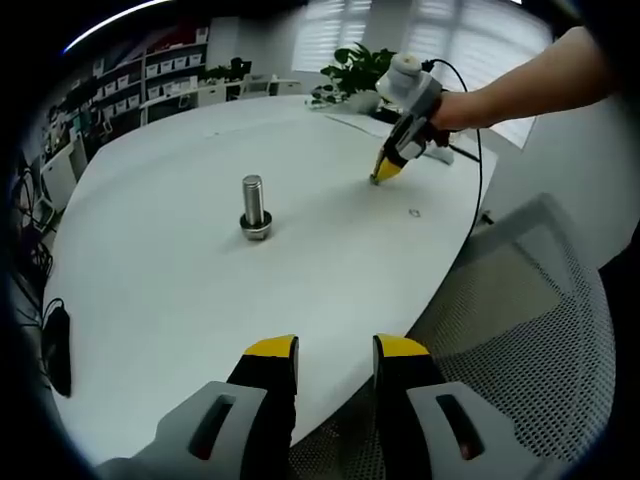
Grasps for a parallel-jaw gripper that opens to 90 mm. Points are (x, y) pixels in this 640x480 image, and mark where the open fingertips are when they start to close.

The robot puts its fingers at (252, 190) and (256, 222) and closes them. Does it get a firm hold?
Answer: Yes

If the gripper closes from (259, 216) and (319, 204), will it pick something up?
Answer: No

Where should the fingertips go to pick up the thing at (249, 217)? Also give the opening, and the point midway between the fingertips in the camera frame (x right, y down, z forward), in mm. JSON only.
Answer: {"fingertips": [[236, 217], [267, 192]], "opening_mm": 51, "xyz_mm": [-82, -41, 205]}

